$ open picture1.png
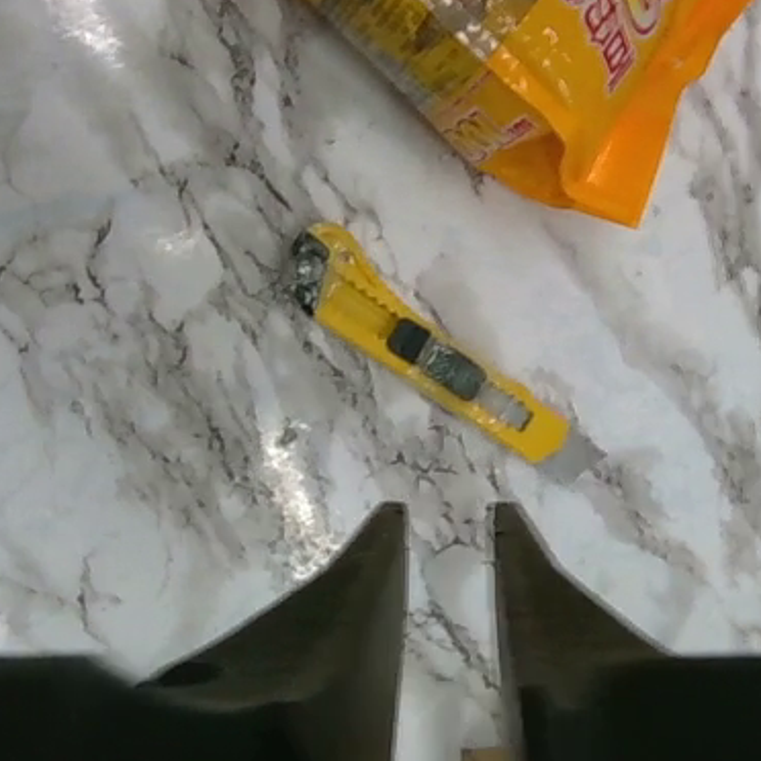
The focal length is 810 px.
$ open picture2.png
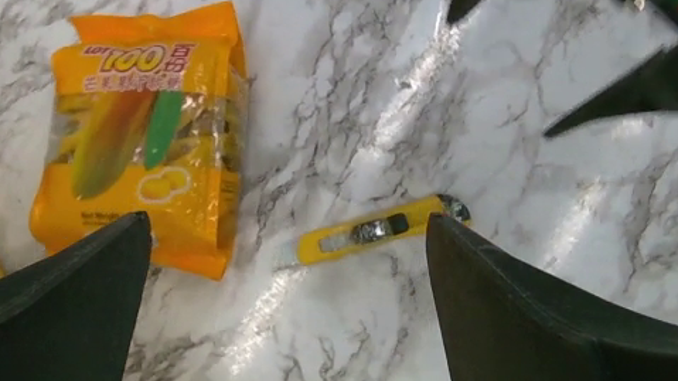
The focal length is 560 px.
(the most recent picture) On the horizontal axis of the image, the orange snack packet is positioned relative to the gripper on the left.
